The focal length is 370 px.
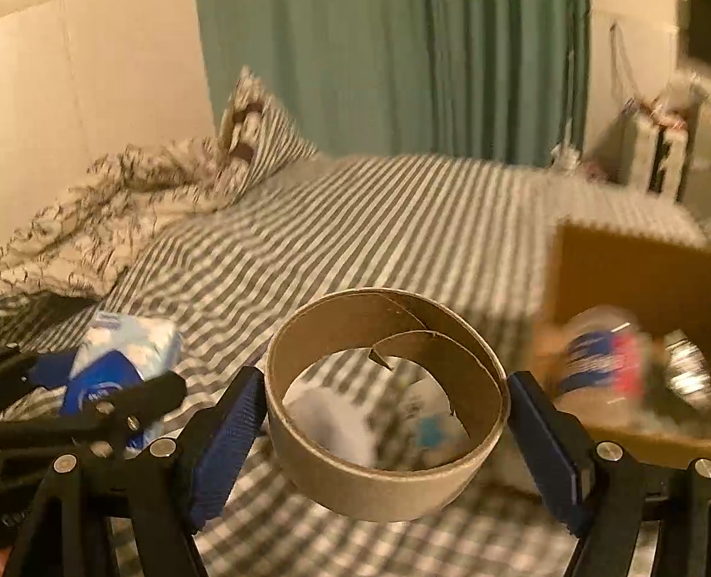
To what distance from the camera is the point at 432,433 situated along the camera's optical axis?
0.235 m

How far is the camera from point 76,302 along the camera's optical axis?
435 mm

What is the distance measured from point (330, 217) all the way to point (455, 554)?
44.9cm

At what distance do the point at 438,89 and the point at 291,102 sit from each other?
126.3 cm

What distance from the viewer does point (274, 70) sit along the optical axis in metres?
0.962

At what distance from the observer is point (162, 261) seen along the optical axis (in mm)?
431

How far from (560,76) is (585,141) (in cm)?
40.0

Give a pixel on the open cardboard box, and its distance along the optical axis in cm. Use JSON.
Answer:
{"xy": [659, 291], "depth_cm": 24.5}

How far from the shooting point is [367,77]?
52.13 inches

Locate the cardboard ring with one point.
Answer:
[388, 399]

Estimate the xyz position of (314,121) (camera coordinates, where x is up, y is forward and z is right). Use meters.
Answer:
(0.557, 1.167, -0.145)

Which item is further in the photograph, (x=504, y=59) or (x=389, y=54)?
(x=504, y=59)

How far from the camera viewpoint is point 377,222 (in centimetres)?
50.2

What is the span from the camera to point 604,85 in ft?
4.747

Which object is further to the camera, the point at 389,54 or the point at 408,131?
the point at 408,131

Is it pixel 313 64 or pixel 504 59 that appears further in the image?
pixel 504 59

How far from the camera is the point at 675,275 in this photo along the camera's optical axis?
0.230 m

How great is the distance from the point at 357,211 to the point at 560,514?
1.638 ft

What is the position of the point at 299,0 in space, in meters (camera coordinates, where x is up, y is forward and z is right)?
(0.897, 0.917, -0.199)
